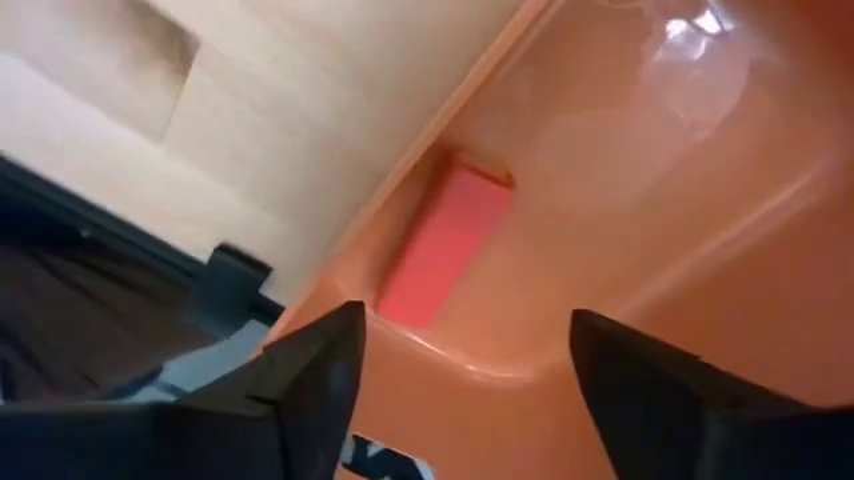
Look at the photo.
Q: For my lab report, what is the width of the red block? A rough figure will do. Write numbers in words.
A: two centimetres
